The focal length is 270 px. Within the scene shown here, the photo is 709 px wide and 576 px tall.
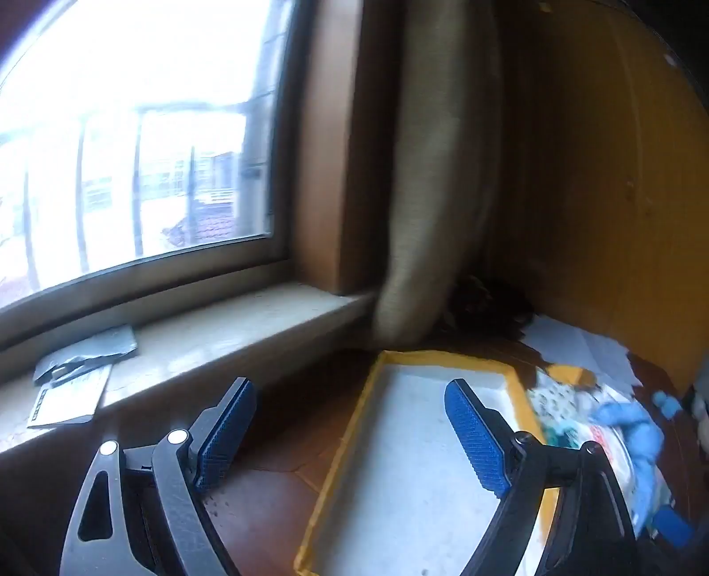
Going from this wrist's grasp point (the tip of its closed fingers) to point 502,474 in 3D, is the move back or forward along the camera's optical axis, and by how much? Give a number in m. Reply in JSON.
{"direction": "back", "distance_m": 0.074}

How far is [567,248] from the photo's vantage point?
1.700ft

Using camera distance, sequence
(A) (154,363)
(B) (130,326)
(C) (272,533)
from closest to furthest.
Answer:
1. (C) (272,533)
2. (A) (154,363)
3. (B) (130,326)

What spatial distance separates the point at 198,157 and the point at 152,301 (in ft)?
0.646

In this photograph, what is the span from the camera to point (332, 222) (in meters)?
0.329

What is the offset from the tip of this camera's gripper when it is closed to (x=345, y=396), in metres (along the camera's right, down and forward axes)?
(-0.005, 0.081, 0.206)

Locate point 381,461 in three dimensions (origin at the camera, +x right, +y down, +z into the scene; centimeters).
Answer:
(3.2, 15.6, 24.0)

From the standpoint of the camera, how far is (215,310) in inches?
12.31

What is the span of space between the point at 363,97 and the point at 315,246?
0.211 m

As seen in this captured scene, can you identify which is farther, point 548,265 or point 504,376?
point 548,265

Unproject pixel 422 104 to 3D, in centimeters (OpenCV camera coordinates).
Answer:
(9.6, -26.4, 27.7)

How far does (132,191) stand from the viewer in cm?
24.0

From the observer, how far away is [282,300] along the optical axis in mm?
358

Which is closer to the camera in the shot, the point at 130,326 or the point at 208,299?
the point at 130,326

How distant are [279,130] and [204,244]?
191mm

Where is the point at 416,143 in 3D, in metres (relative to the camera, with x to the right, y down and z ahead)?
(0.086, -0.207, 0.297)

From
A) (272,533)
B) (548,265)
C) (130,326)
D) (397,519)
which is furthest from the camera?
(548,265)

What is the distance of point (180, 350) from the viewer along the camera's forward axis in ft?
0.751

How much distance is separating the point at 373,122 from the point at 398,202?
113 mm

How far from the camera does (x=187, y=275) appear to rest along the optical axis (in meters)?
0.307

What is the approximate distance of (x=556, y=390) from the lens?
287 millimetres

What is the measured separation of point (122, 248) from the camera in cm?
24.9

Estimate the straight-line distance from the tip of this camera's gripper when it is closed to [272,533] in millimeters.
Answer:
167

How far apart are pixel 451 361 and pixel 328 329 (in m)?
0.169

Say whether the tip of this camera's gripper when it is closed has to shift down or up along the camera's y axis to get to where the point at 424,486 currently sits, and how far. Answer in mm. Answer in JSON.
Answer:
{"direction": "down", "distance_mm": 137}

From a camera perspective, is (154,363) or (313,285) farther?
(313,285)

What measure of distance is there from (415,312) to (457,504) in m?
0.245
